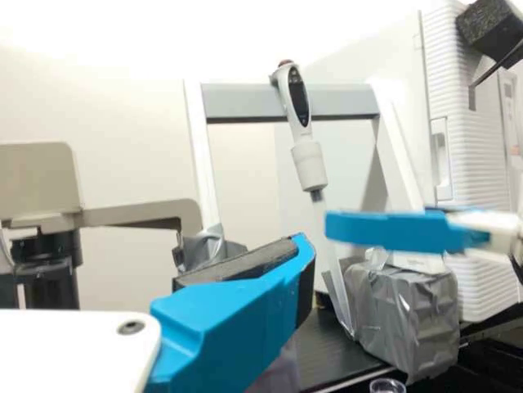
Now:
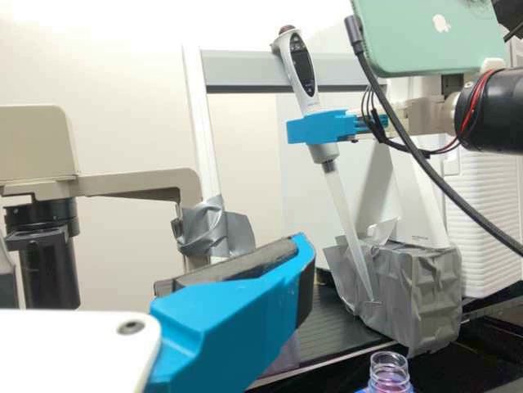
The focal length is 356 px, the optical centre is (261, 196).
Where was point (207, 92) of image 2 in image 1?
[208, 123]
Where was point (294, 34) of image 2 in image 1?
[292, 68]
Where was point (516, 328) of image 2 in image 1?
[515, 350]
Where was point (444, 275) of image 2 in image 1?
[441, 300]
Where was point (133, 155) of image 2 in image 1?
[133, 179]
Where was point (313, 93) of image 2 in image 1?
[307, 124]
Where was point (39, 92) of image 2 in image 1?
[42, 119]
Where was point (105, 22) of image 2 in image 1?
[107, 51]
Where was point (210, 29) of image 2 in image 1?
[209, 57]
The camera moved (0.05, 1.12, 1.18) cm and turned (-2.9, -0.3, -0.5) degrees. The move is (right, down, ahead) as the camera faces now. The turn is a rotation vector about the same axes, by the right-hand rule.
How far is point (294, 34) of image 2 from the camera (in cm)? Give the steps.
Match in image 1: (292, 68)
Lens distortion: small
With the camera's turn undone = (292, 68) rotated by (2.9, 0.3, 0.5) degrees = (296, 47)
Parallax in y = 47 - 34 = 13 px
Pixels from centre = 47 - 196 = -149 px
Depth = (focal length * move down - pixels from centre * move ahead) / parallax = (356 * 1.12 - (-149) * 1.18) / 13 = (398.72 - (-175.82)) / 13 = 574.54 / 13 = 44.2 cm
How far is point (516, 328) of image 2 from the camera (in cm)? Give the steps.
Match in image 1: (515, 350)
Lens distortion: small
With the camera's turn undone = (515, 350) rotated by (2.9, 0.3, 0.5) degrees = (511, 332)
Parallax in x = 511 - 516 = -5 px, too small to triangulate
Depth ~ 65.4 cm
